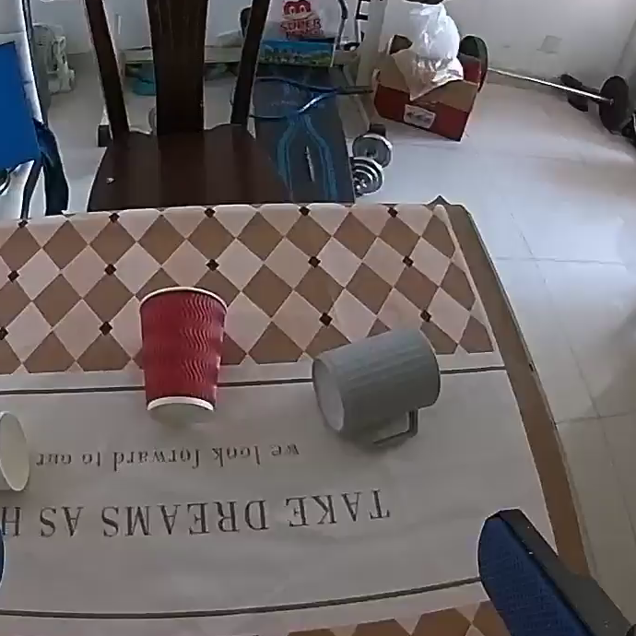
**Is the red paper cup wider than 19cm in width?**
no

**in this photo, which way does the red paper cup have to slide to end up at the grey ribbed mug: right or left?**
right

